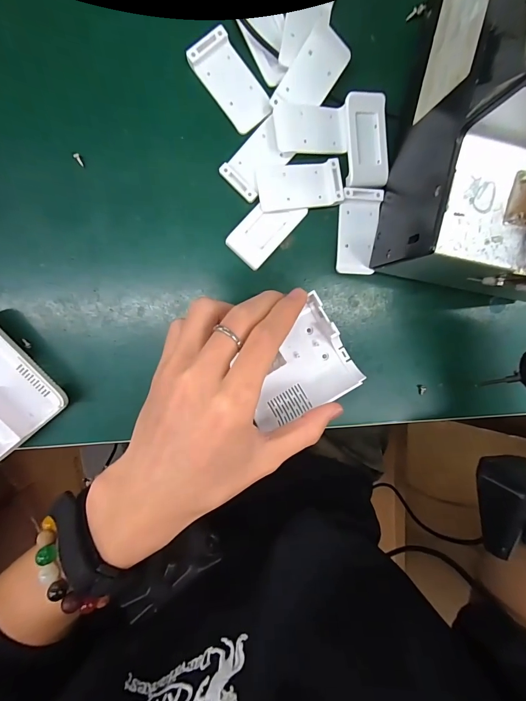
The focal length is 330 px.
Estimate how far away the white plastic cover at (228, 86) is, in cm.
21.0
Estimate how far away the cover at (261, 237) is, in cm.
22.3
